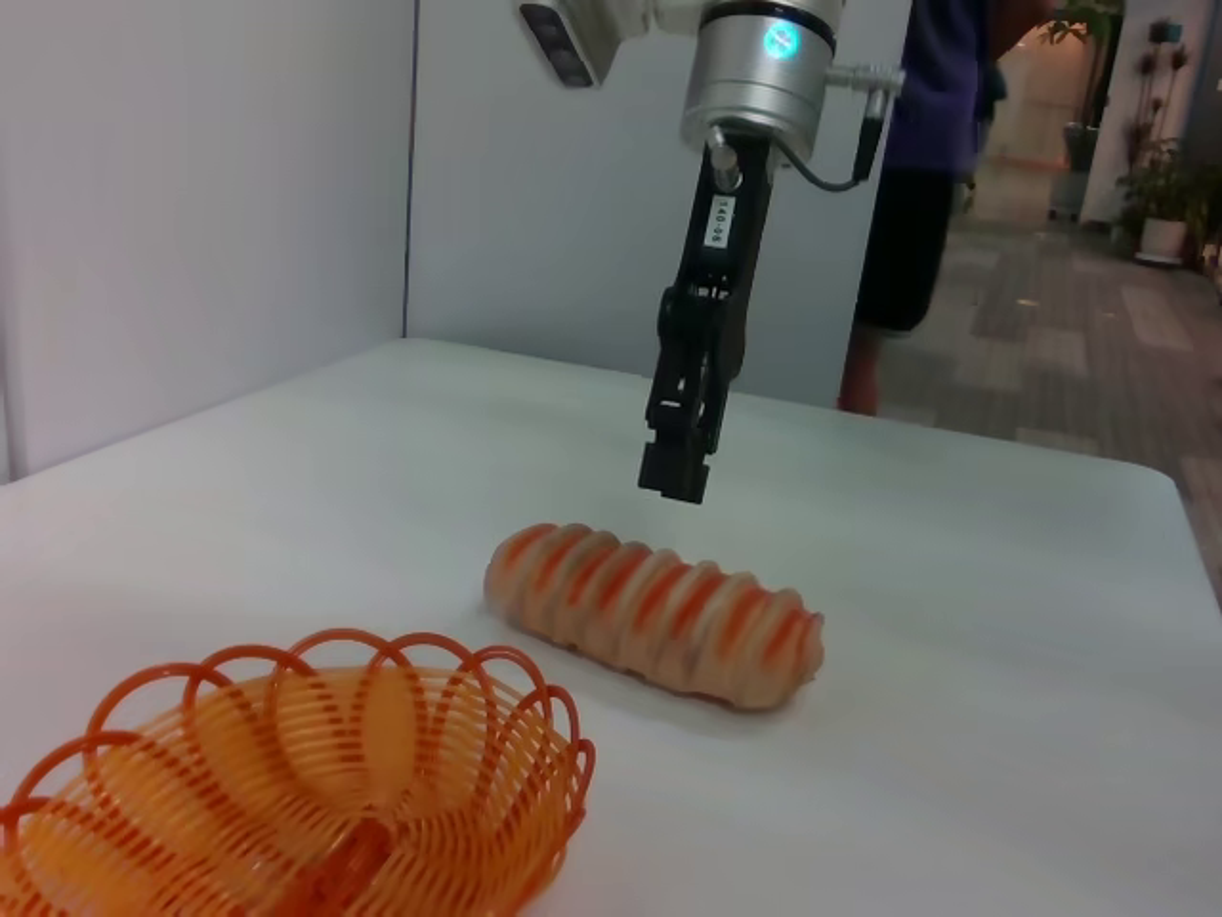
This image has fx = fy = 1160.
viewer distance to the bread ... 17 inches
the bread measured length ... 6 inches
